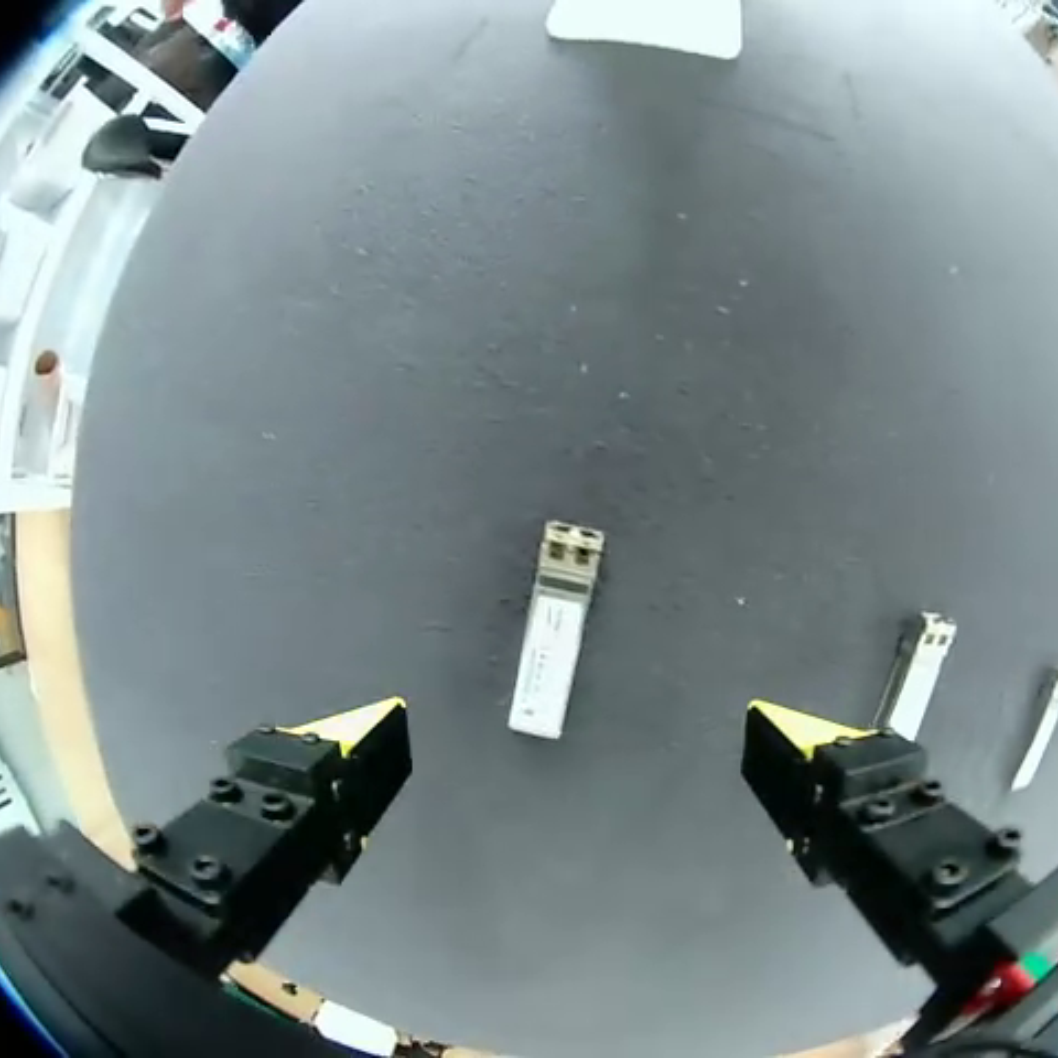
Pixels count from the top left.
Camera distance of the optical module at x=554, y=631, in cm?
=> 11.4 cm or so.
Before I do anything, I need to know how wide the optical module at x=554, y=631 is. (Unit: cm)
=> Approximately 1.4 cm.
